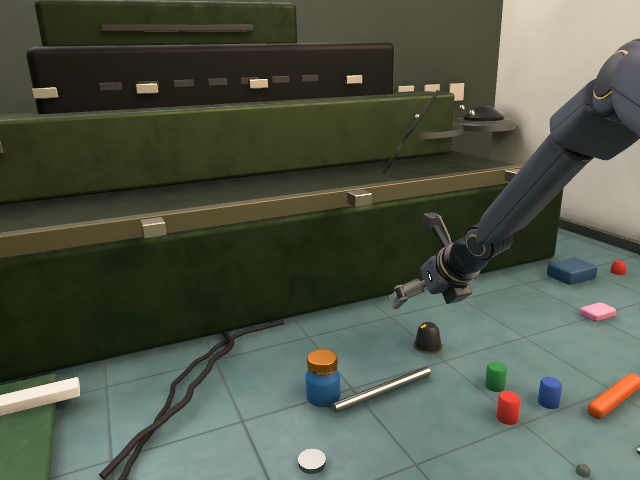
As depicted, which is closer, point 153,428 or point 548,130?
point 153,428

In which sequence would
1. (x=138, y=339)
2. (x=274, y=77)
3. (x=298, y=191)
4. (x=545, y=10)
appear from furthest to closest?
(x=545, y=10), (x=274, y=77), (x=298, y=191), (x=138, y=339)

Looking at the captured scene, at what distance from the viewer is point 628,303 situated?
1.063m

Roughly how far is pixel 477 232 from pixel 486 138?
2046mm

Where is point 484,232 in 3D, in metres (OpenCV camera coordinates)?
(0.221, -0.010, 0.683)

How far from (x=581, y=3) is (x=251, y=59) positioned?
0.913 m

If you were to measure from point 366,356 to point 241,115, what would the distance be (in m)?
0.681

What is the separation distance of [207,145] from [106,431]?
0.719m

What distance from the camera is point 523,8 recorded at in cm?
156.9

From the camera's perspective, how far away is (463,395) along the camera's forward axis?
31.00 inches

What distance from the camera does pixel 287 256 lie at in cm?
98.9

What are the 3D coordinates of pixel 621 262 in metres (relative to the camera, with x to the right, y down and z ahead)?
(0.713, 0.053, 1.200)

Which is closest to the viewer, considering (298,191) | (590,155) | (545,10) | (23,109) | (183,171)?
(590,155)

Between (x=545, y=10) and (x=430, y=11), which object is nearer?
(x=545, y=10)

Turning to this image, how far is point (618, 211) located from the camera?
138.4 cm

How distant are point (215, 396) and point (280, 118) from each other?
0.746m

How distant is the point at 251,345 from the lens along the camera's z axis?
0.945m

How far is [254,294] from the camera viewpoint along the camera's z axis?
0.984 metres

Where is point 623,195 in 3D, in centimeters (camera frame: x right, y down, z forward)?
(81.5, -11.9, 136.3)

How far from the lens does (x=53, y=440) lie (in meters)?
0.717

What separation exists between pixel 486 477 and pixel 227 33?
1138 millimetres

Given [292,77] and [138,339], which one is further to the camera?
[292,77]

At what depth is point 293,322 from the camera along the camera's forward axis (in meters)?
1.025
